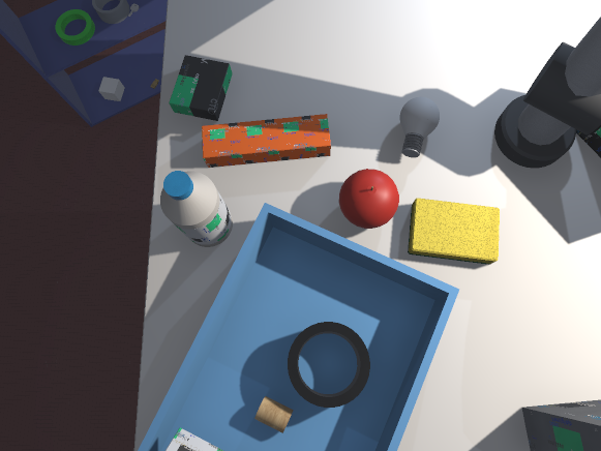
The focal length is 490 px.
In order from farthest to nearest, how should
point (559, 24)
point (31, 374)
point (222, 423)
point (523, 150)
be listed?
point (31, 374)
point (559, 24)
point (523, 150)
point (222, 423)

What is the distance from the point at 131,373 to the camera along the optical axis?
1.530 metres

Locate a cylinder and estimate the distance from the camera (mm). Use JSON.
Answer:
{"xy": [273, 414], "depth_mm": 598}

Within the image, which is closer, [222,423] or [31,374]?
[222,423]

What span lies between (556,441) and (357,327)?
0.832 feet

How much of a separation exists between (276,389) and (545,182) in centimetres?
47.0

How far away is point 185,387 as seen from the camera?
23.57 inches

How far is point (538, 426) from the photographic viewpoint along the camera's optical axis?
578 mm

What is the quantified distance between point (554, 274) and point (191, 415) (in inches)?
20.18

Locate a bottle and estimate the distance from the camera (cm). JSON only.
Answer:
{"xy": [196, 208], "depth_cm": 56.4}

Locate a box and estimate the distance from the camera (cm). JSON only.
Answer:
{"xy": [266, 141], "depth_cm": 68.6}

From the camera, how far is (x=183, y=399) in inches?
24.29

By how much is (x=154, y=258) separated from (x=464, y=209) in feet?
1.409

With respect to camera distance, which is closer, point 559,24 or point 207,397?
point 207,397

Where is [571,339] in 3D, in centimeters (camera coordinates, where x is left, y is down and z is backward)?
(-35.3, 14.9, -64.1)

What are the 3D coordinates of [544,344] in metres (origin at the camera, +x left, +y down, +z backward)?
(-0.317, 0.155, -0.640)

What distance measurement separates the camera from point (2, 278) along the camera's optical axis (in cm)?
162.1

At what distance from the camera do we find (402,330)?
2.124 feet

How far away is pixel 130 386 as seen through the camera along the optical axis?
4.988 ft

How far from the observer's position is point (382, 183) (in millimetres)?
629
